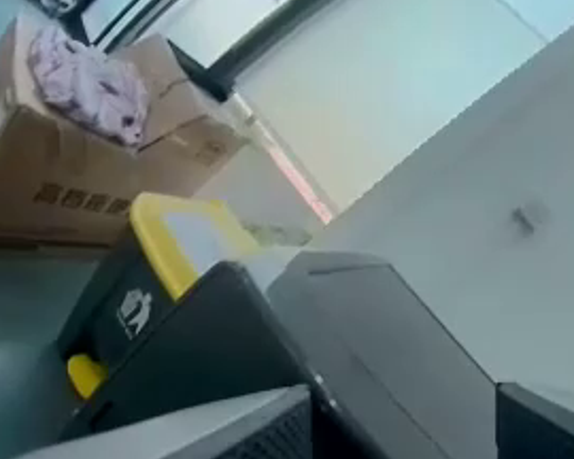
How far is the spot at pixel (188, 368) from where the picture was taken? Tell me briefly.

Estimated at 135 mm.

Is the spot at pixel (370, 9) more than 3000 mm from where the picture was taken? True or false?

False

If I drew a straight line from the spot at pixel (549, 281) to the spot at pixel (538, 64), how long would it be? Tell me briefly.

That's roughly 703 mm.

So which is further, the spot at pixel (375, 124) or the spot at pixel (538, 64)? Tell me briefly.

I think the spot at pixel (375, 124).

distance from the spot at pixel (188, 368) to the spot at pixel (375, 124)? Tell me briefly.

Looks like 1284 mm.

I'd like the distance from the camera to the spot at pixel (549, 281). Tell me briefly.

Around 713 mm.

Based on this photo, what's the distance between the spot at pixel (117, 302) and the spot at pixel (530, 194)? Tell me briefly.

About 1121 mm, straight-line.

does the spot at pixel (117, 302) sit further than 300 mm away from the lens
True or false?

True

